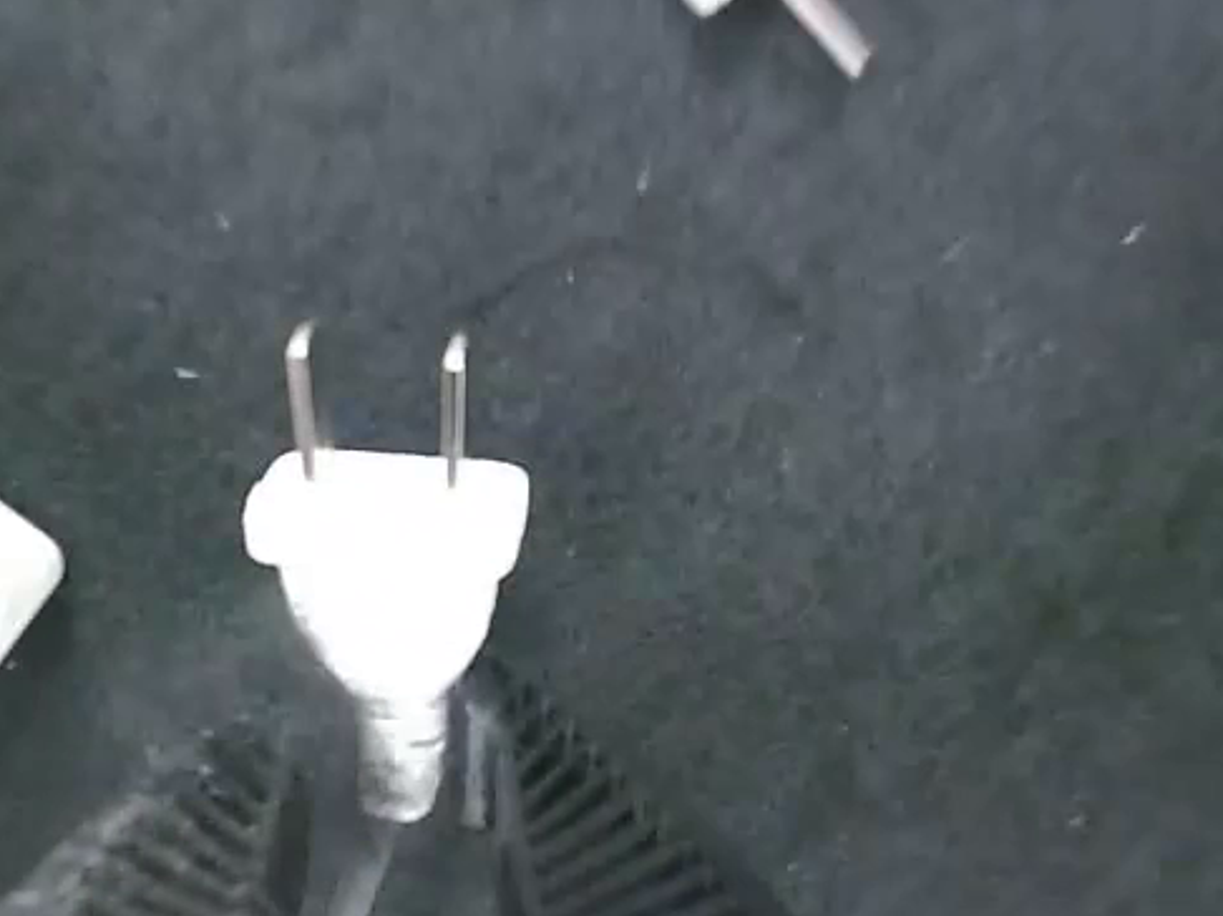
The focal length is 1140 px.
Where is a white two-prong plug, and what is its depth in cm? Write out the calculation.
Location: (393, 547)
Edges: (244, 530), (494, 597)
Apparent size = sqrt((494 - 244)**2 + (597 - 530)**2) = 259 px
Physical size ~ 2.3 cm
Depth = focal length * physical size / apparent size = 1140 * 2.3 / 259 = 10.1 cm
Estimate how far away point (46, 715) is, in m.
0.141
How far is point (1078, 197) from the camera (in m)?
0.125
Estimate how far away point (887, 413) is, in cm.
13.2
